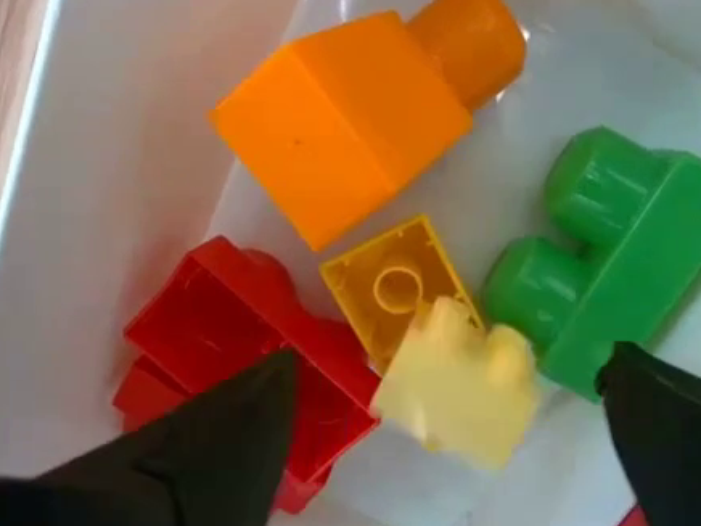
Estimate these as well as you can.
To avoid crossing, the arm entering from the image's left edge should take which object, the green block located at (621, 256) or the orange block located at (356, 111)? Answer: The orange block
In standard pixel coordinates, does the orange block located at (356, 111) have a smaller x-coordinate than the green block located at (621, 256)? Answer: Yes
